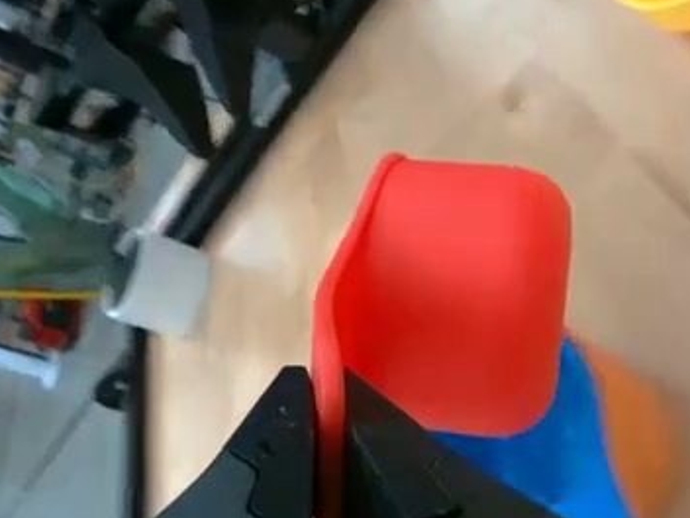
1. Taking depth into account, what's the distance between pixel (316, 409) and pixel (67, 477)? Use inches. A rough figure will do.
153 inches
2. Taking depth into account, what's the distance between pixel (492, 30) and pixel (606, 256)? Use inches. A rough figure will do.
7 inches
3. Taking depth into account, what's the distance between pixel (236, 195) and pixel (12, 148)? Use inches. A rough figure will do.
170 inches
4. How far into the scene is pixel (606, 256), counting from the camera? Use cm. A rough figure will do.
29 centimetres
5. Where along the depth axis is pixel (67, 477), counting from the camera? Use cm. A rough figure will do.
342 centimetres
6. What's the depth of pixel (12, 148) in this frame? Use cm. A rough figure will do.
426 centimetres
